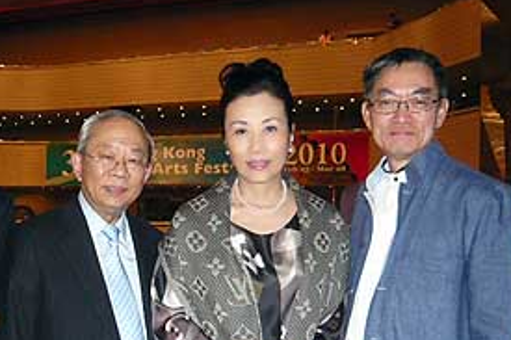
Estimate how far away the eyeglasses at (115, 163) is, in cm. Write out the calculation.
Edges: (90, 162), (149, 165)
Physical span ≈ 14.0 cm
Apparent span = √((149 - 90)² + (165 - 162)²) = 59 px
Focal length ≈ 660 px
Distance = focal length × physical span / apparent span = 660 × 14.0 / 59 = 156.6 cm
